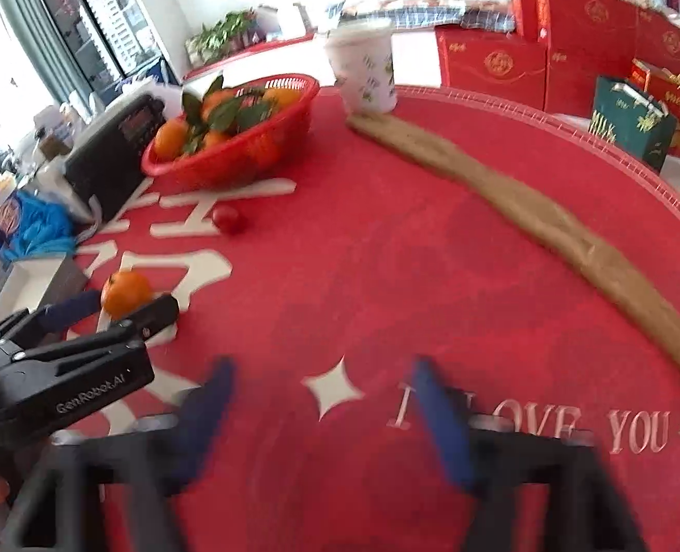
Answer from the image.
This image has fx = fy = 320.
Comparing pixel (77, 262) and pixel (435, 477), the more distant object is pixel (77, 262).
In camera coordinates, pixel (560, 384) has a depth of 11 cm.
Measured from the camera, the closer of pixel (436, 411) and pixel (126, 147) is pixel (436, 411).
Of pixel (430, 516) and pixel (346, 234), the camera is farther from pixel (346, 234).
The actual distance between pixel (436, 411) and pixel (346, 234) is close to 12 cm.
